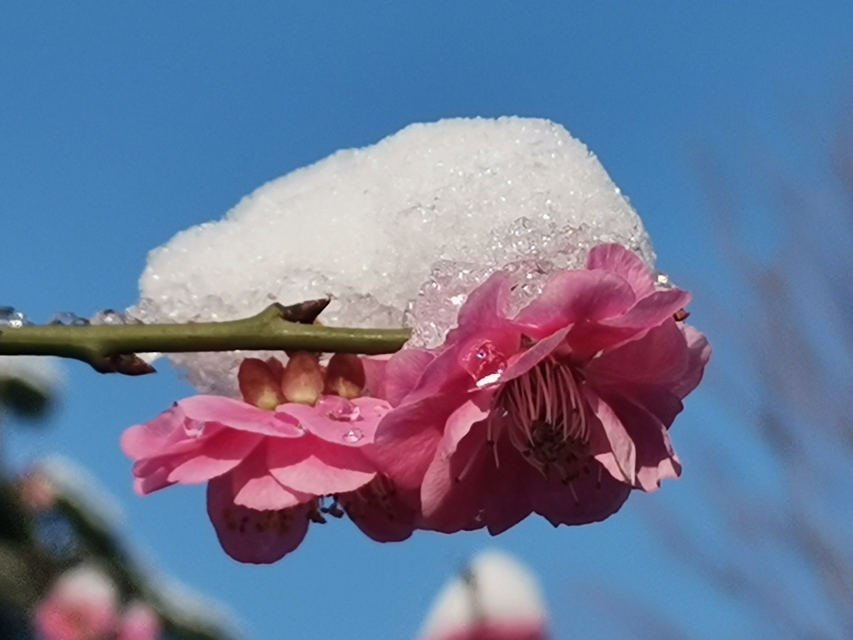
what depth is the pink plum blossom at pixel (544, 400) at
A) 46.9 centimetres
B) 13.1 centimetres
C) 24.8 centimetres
B)
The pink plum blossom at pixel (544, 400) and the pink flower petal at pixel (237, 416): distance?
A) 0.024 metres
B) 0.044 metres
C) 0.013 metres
A)
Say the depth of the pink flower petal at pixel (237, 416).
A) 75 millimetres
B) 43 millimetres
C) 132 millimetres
C)
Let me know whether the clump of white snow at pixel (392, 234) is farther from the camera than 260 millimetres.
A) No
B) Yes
A)
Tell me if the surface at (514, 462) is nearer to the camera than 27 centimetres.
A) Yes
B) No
A)
